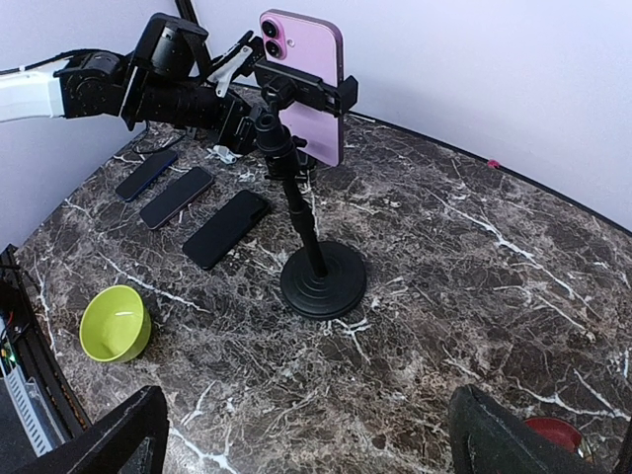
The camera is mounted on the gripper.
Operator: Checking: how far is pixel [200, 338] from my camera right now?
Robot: 16.4 in.
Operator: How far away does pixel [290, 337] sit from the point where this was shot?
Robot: Looks like 15.9 in.
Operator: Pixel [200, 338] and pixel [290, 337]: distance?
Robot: Just about 4.8 in.
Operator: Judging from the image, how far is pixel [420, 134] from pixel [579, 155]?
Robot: Roughly 11.9 in in a straight line.
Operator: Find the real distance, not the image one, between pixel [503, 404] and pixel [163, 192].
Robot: approx 24.9 in
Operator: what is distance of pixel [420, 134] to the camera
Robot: Roughly 24.0 in from the viewpoint.
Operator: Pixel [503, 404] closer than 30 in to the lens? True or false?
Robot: true
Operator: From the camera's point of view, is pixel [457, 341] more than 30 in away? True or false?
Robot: false
